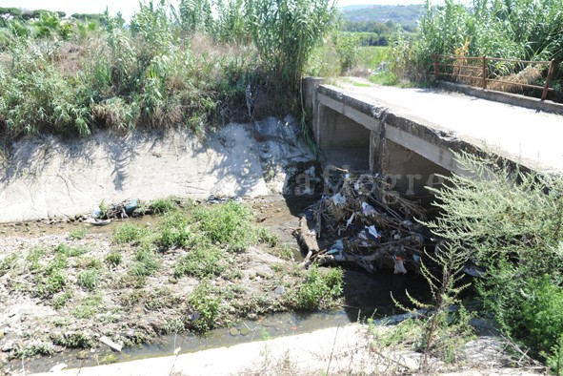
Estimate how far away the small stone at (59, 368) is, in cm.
525.4
